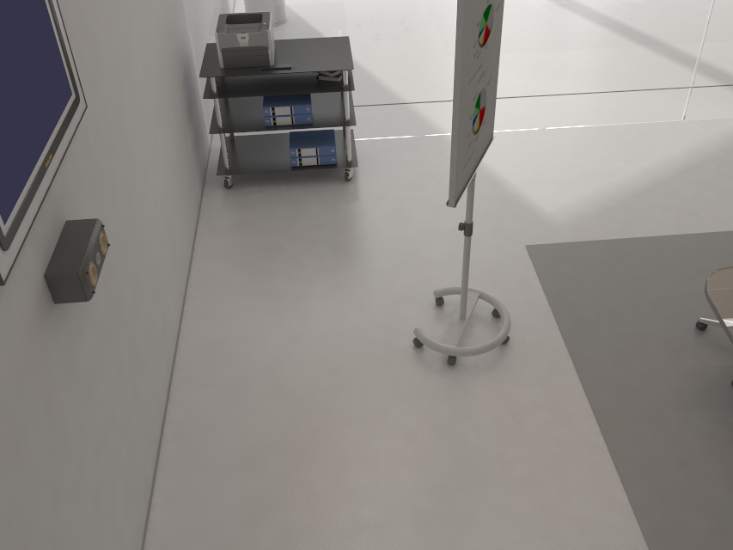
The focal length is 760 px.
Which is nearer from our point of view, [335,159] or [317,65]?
[317,65]

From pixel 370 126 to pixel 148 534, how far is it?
3570mm

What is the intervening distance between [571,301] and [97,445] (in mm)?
2716

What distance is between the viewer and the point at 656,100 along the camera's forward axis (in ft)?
19.4

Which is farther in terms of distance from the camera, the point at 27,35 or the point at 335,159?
the point at 335,159

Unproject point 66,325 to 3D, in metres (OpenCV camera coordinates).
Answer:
(-0.98, 0.17, 2.53)

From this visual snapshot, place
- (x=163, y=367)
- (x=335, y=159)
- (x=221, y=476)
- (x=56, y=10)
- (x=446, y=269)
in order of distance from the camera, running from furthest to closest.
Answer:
(x=335, y=159)
(x=446, y=269)
(x=163, y=367)
(x=221, y=476)
(x=56, y=10)

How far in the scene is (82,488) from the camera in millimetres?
2562

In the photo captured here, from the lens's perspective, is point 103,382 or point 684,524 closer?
point 103,382

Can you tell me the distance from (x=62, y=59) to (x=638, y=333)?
10.3ft

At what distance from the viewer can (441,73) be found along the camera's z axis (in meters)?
5.65

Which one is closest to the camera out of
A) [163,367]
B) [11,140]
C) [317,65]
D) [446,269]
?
[11,140]

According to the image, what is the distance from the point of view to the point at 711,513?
3.24 meters

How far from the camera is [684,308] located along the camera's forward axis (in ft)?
14.0

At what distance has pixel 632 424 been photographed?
3.63 meters

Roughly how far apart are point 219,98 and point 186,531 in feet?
9.28

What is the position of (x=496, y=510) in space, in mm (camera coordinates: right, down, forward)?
(564, 1025, 3292)

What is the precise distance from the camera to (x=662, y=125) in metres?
5.99

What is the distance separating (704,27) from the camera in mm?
5567

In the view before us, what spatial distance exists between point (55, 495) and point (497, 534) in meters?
1.78

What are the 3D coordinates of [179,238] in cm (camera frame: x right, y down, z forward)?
(-109, -21, 448)

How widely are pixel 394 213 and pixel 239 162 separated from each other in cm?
120

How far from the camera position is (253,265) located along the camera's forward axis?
15.5 feet
